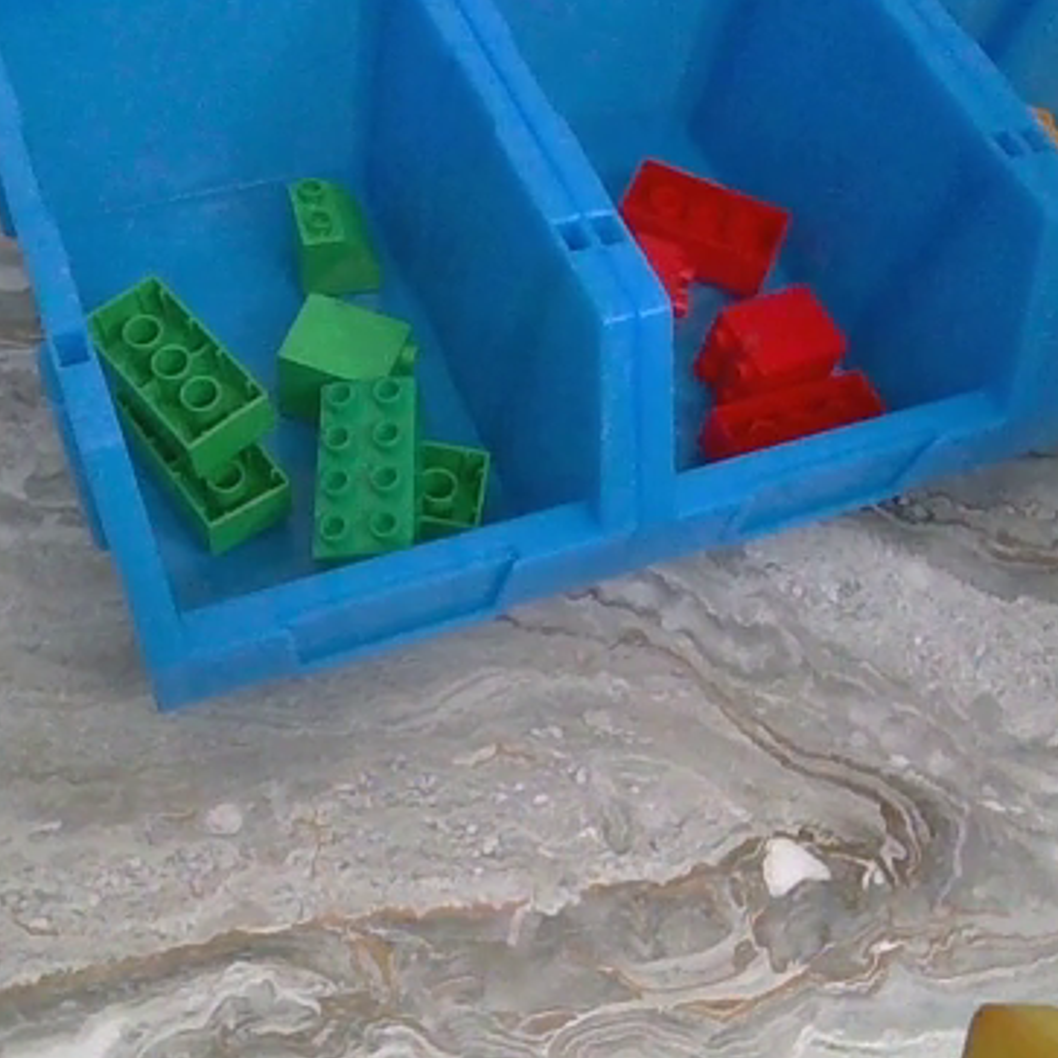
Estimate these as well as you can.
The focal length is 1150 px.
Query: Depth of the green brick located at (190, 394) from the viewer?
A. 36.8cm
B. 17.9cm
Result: A
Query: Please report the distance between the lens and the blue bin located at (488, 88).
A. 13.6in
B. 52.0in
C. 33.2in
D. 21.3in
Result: A
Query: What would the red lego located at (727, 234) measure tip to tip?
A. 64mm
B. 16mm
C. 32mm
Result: A
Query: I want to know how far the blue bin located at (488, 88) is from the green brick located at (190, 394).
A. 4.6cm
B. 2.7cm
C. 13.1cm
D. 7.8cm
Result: C
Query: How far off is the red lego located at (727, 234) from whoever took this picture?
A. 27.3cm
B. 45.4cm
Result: B
